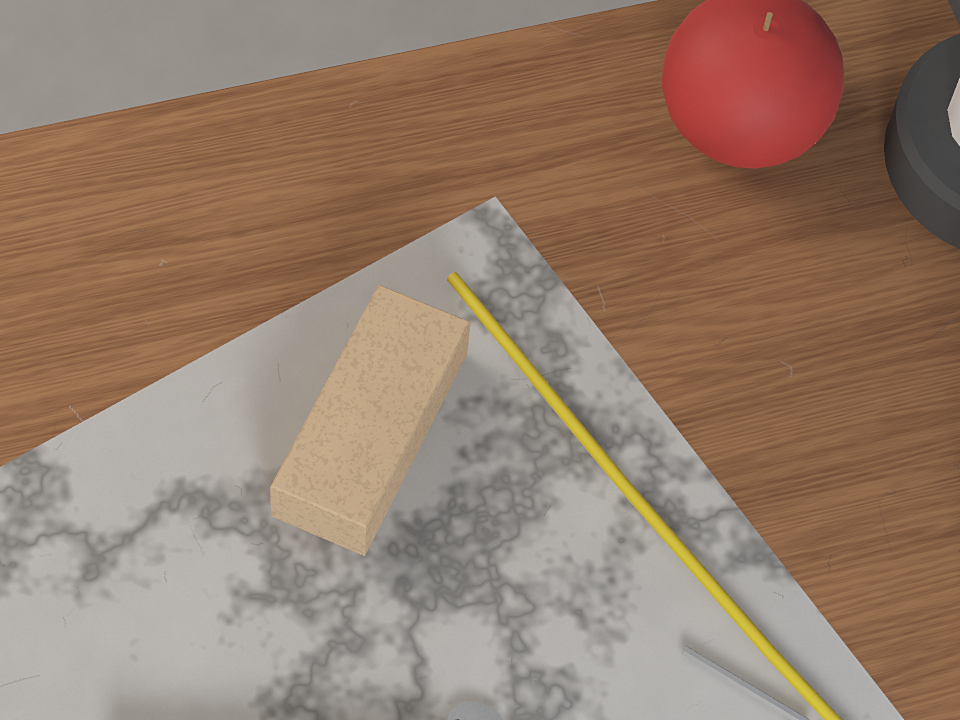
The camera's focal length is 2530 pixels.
I'm checking: the box at (370, 420) further than 1.3 m from the camera?
A) No B) Yes
-> A
What is the Euclidean distance between the box at (370, 420) and point (771, 72)?
A) 0.14 m B) 0.38 m C) 0.23 m
-> C
Estimate the camera's range to point (695, 257).
A) 1.13 m B) 0.31 m C) 0.59 m D) 0.16 m
-> A
Point (695, 257) is how far from point (324, 437)?
A) 0.14 m B) 0.20 m
-> B
What's the depth of point (771, 72) in this frame?
A) 0.54 m B) 1.55 m C) 1.09 m D) 0.77 m
-> C
For this image, determine the depth of point (335, 534).
A) 1.04 m B) 0.44 m C) 0.28 m D) 0.67 m
-> A
